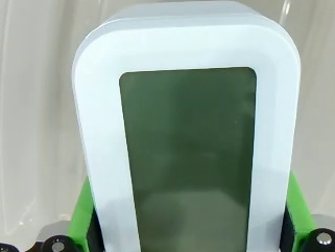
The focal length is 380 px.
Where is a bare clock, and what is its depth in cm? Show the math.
Pixel: (186, 167)
Edge pixels: (85, 159), (290, 157)
Size in the image = sqrt((290 - 85)**2 + (159 - 157)**2) = 205 px
True size ~ 6.0 cm
Distance = focal length * true size / size in the image = 380 * 6.0 / 205 = 11.1 cm
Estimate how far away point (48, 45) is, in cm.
24.2
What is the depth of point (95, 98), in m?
0.101
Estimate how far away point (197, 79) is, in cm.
10.0
